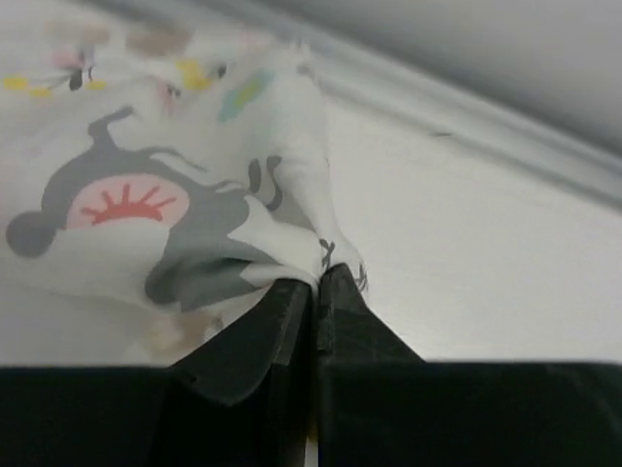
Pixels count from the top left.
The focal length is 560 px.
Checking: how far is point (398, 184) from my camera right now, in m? 0.406 metres.
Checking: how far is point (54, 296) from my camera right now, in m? 0.331 metres.
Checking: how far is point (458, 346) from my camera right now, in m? 0.408 metres.
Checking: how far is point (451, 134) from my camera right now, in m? 0.429 metres.
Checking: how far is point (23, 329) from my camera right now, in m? 0.324 metres.
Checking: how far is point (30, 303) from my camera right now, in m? 0.327 metres.
